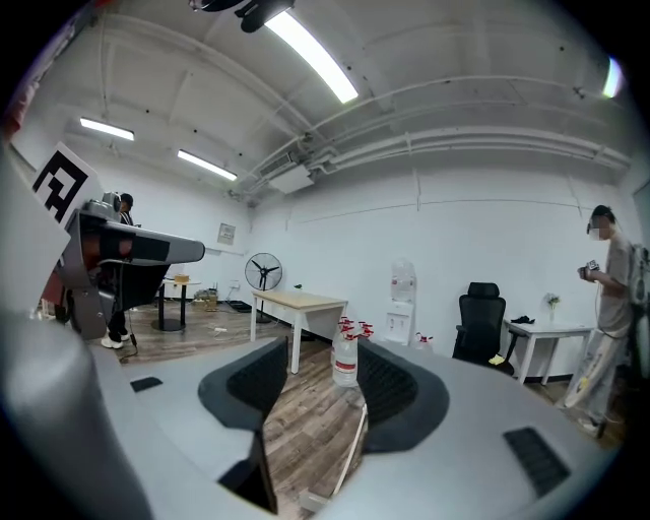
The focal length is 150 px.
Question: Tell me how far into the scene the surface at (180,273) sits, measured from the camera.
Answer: 181.2cm

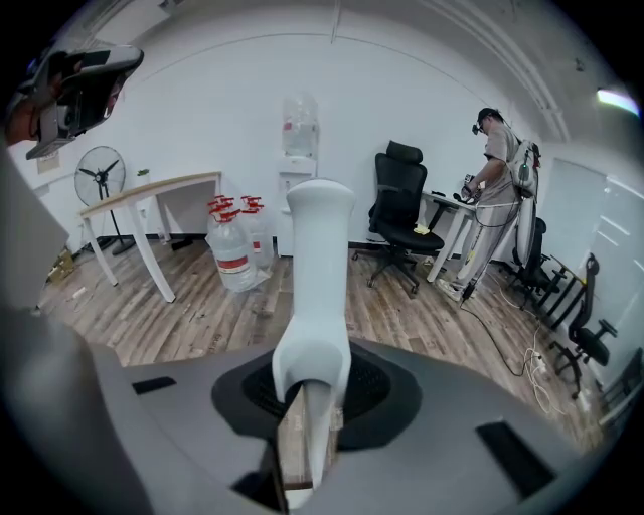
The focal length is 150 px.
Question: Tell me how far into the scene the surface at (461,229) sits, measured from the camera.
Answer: 148.9cm

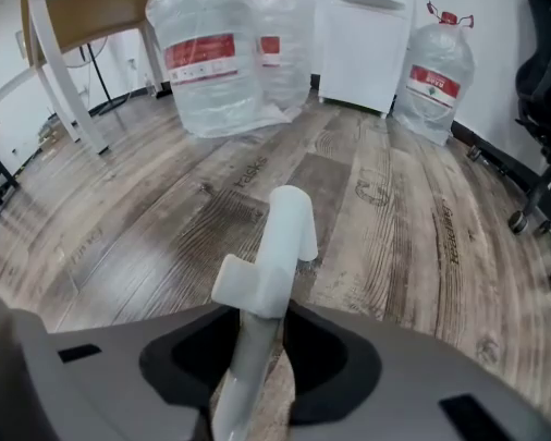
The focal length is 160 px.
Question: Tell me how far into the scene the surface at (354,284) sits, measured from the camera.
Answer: 18.4cm

